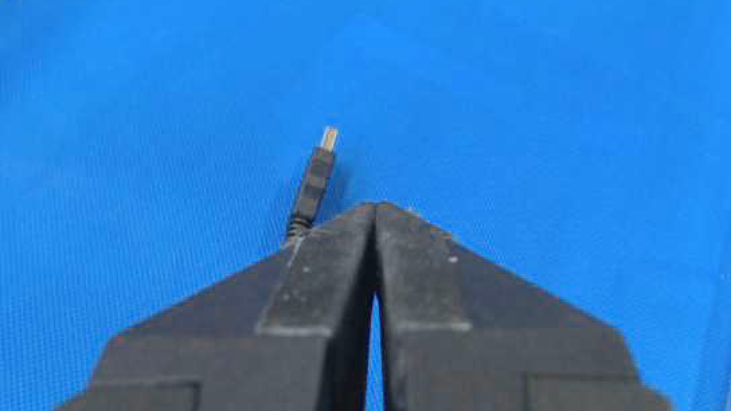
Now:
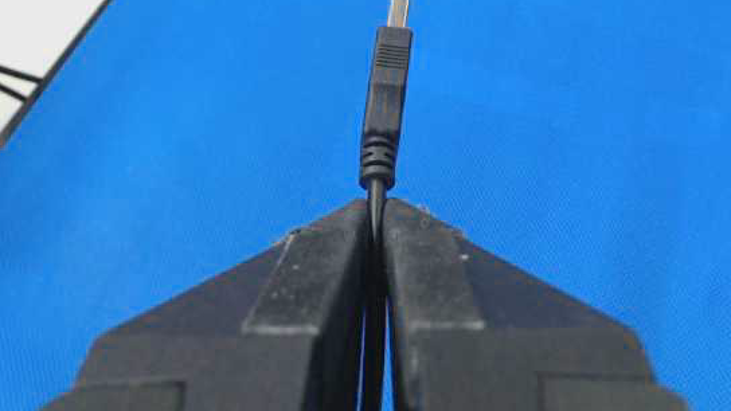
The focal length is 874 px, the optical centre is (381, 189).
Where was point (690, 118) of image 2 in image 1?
[617, 132]
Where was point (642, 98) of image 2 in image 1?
[578, 109]
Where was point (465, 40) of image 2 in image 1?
[424, 32]
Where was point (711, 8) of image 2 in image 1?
[649, 50]
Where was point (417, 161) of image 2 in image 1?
[362, 122]
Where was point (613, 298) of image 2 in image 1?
[526, 267]
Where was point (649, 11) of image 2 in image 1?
[594, 42]
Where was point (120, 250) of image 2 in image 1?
[59, 141]
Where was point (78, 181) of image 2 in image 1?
[30, 74]
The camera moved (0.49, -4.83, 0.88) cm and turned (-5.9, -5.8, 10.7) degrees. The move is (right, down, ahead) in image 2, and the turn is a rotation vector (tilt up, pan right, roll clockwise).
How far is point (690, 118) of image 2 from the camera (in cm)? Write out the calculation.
In image 1: (617, 132)
Lens distortion: small
Corrected for the turn = (617, 132) rotated by (5.9, 5.8, -10.7) degrees = (695, -16)
Disparity in y = -16 - 118 = -134 px
Pixels from centre = -16 - 189 = -205 px
Depth = (focal length * move down - pixels from centre * move ahead) / disparity = (874 * (-4.83) - (-205) * 0.88) / (-134) = (-4221.42 - (-180.4)) / (-134) = -4041.02 / (-134) = 30.2 cm
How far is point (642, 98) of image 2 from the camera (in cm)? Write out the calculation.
In image 1: (578, 109)
Lens distortion: small
Corrected for the turn = (578, 109) rotated by (5.9, 5.8, -10.7) degrees = (649, -32)
Disparity in y = -32 - 98 = -130 px
Pixels from centre = -32 - 189 = -221 px
Depth = (focal length * move down - pixels from centre * move ahead) / disparity = (874 * (-4.83) - (-221) * 0.88) / (-130) = (-4221.42 - (-194.48)) / (-130) = -4026.94 / (-130) = 31.0 cm
